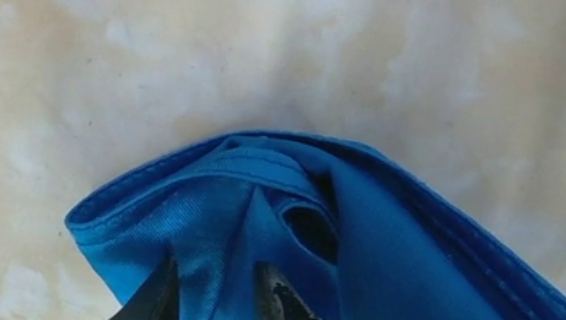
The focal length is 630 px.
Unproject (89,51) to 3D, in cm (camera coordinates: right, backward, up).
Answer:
(-5.0, -15.8, 2.8)

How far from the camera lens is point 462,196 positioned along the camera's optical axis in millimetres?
184

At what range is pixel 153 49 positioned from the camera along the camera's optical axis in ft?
0.525

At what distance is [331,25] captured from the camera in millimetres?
167

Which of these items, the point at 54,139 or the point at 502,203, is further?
the point at 502,203

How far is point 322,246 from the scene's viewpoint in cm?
15.6

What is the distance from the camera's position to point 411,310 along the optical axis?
146 mm

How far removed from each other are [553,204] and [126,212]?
0.122 meters

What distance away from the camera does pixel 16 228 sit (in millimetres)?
164

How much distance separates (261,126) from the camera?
0.556 feet

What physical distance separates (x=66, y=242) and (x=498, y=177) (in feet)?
0.403

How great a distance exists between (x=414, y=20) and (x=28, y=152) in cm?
10.7

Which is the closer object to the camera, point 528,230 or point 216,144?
point 216,144

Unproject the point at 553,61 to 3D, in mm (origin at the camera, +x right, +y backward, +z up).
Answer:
(72, -179, 26)

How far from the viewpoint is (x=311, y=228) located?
15.6 cm

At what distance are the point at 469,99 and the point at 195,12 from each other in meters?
0.078

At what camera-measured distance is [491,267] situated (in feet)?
0.503

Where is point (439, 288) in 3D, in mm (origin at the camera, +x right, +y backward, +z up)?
(35, -146, -30)

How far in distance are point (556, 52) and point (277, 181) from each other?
0.086 metres

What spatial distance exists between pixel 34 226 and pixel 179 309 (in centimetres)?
5.0

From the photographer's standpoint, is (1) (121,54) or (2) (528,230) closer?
(1) (121,54)
